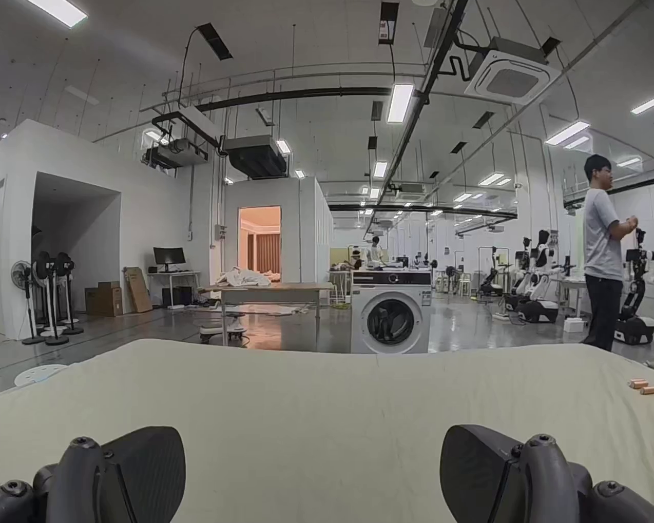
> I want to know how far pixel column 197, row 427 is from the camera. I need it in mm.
459 millimeters
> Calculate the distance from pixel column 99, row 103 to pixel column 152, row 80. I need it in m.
1.807 meters
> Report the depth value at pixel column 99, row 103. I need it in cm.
527.4 centimeters
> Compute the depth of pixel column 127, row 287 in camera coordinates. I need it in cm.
459.8 centimeters
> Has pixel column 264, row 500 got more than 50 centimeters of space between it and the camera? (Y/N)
N
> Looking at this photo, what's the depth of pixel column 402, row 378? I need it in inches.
29.6 inches
